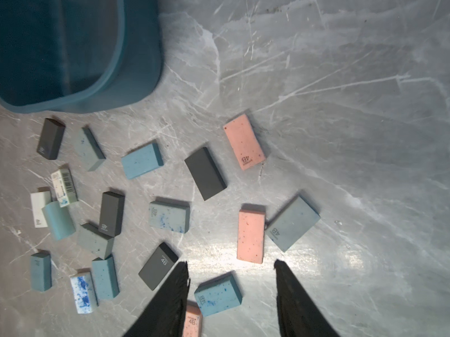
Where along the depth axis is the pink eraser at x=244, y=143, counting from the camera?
18 centimetres
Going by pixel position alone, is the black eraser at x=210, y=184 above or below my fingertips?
above
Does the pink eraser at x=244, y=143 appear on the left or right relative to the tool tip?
right
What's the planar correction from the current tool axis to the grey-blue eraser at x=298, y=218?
right 6 centimetres and down 3 centimetres
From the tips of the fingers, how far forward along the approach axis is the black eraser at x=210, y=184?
10 centimetres
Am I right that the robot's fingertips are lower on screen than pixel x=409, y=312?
nope
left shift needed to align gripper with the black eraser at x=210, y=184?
yep
